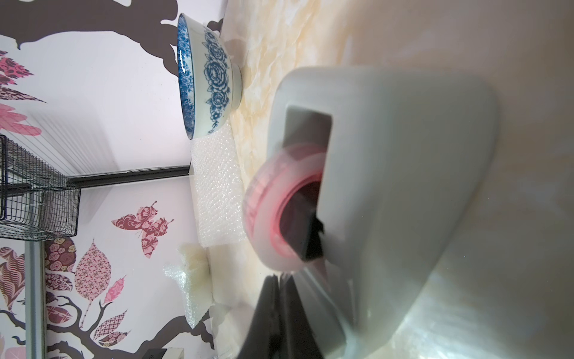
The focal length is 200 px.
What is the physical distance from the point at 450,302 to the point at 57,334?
966mm

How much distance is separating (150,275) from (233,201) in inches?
25.71

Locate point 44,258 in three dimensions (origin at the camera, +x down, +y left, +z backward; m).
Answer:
(0.240, 0.722, -0.613)

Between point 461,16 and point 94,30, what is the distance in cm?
43.5

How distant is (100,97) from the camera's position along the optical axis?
1.353 feet

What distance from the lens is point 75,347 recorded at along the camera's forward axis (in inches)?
23.55

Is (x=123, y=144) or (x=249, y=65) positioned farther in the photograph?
(x=123, y=144)

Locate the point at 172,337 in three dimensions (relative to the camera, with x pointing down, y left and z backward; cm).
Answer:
(53.1, 37.9, -70.1)

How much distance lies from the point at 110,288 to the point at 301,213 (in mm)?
896

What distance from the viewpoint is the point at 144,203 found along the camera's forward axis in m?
0.768

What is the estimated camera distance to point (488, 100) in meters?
0.057

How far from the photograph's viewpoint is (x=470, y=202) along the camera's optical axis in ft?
0.218

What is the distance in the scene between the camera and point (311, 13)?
12.3 cm

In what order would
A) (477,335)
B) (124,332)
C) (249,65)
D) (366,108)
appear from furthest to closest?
(124,332) > (249,65) > (477,335) > (366,108)

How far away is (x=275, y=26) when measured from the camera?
0.520ft

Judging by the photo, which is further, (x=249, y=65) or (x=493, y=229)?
(x=249, y=65)

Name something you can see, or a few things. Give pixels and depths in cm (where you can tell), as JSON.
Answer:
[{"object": "pink-cored tape roll", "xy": [270, 214], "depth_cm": 6.6}, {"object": "tape dispenser", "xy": [388, 186]}]

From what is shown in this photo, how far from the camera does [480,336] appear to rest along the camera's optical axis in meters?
0.069
